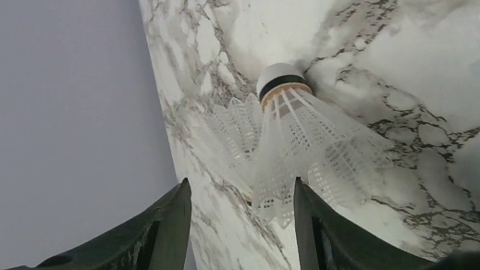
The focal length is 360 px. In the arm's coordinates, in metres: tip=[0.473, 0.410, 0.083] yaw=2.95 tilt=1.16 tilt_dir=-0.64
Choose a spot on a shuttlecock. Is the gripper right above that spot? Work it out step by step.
Shuttlecock: pixel (313, 142)
Spot straight below the gripper: (357, 160)
Gap right in the picture ~ -0.010 m
Gap up in the picture ~ 0.009 m
Picture right, in the arm's axes = (cos(yaw), sin(yaw)) = (cos(2.95), sin(2.95)) = (-0.982, 0.190)
Picture up, in the arm's axes = (-sin(yaw), cos(yaw)) = (-0.190, -0.982)
Move = gap right * picture right + gap up * picture up = -0.010 * (-0.982, 0.190) + 0.009 * (-0.190, -0.982) = (0.008, -0.011) m
Goal = tip + move = (0.473, 0.410) + (0.008, -0.011) = (0.481, 0.399) m
Length of the move = sqrt(0.008**2 + (-0.011)**2) = 0.014 m
Lined up (within 0.02 m)? 0.014 < 0.02, so yes
